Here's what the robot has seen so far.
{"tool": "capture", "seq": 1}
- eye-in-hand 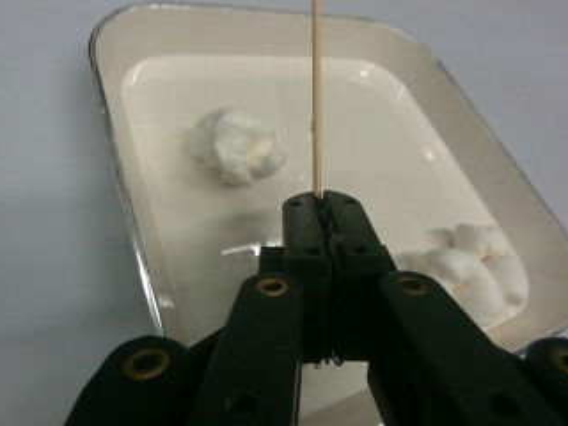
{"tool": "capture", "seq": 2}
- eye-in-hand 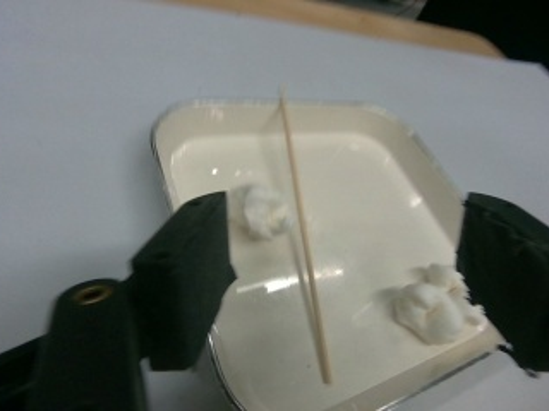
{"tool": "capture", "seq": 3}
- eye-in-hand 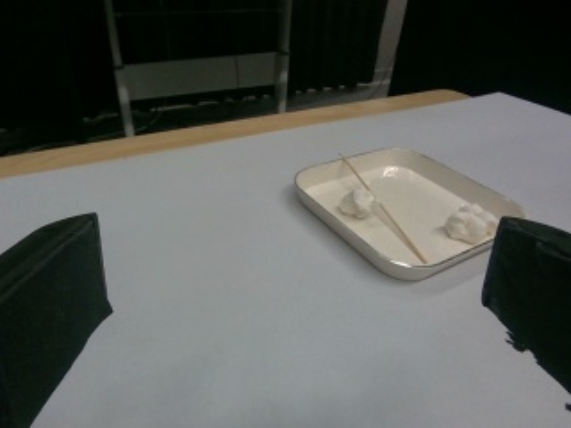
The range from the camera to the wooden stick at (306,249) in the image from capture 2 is 167 mm.
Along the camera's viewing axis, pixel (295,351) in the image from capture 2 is 138 mm out.
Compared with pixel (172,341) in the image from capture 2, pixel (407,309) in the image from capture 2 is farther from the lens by 81 mm.
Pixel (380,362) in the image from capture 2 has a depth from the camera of 144 mm.
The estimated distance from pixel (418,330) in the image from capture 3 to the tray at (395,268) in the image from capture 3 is 43 mm.
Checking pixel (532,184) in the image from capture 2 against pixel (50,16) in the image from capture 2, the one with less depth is pixel (50,16) in the image from capture 2.
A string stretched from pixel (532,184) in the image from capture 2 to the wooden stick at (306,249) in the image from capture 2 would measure 207 mm.
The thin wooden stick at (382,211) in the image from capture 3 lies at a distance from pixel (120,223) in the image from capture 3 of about 222 mm.
